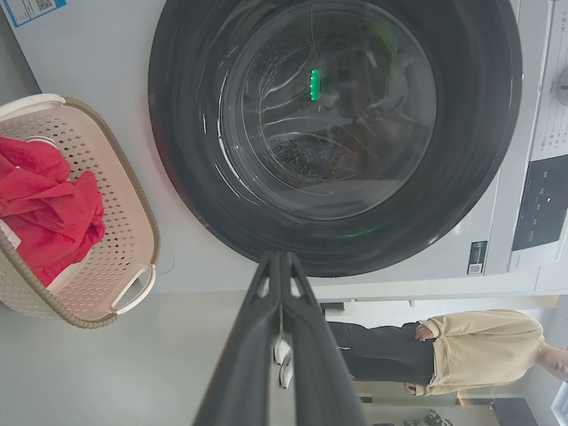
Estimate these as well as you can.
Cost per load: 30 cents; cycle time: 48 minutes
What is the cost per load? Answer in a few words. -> 30 cents per load
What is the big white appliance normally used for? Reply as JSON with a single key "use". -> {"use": "washing clothes"}
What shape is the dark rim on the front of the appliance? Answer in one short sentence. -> The dark rim is round, like a ring.
Can you tell how far the spot at x=523, y=241 is from the camera in millimetres? Reply in plain English. -> Depth: 482 mm.
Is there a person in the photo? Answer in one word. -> Yes
Looking at this photo, what's the depth of the clothes located at x=35, y=201 in millimetres? Reply in plain English. -> Depth: 361 mm.
Is the spot at x=70, y=362 further away from the camera than the spot at x=54, y=133? (Y/N) -> Y
What distance separates the spot at x=156, y=56 from the camera in millimetres? Reply in plain English. -> Roughly 405 mm from the viewpoint.
